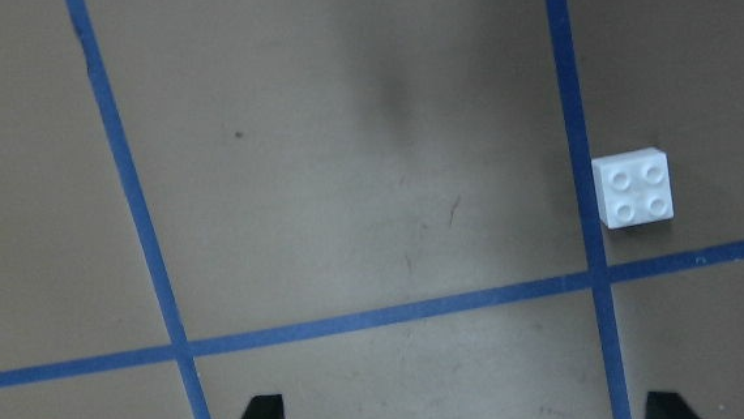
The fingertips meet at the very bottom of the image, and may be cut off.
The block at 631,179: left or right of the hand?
right
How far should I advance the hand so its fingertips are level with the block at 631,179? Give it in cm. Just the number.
14.2
